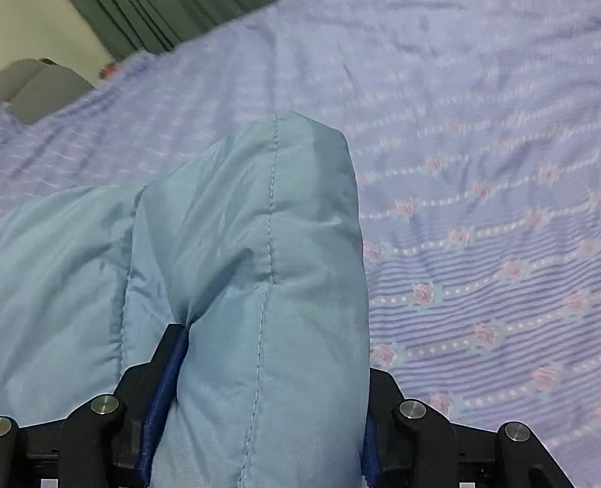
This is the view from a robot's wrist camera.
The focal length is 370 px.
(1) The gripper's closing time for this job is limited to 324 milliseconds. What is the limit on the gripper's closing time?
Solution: 324 milliseconds
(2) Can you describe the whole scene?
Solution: A light blue, padded-looking fabric item with stitched seams is between the fingers of a black gripper. Beneath and behind it is a lavender cloth with stripes, white dots and pink roses. A dark green, curtain-like fabric and a grey object are blurry in the background at the upper left.
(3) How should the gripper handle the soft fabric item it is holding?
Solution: Grip gently but securely
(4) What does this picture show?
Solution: A black gripper is holding a stitched fabric item above a patterned cloth surface.
(5) How far from the camera would you say the point near (254, 281) is? A rough figure will do.
Solution: ~0.10 m.
